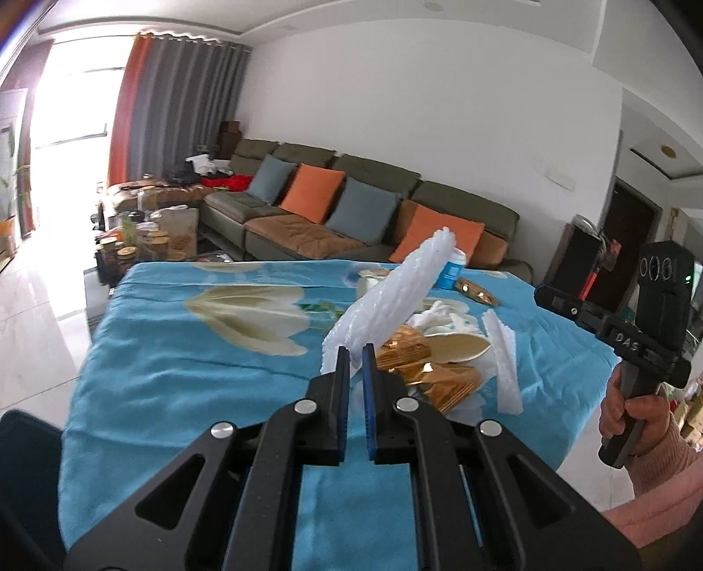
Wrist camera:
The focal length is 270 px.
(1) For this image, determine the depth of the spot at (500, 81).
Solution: It's 4.1 feet away.
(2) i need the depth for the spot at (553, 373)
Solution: It's about 1.0 feet away.
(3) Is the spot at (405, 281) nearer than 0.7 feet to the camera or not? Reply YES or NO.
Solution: YES.
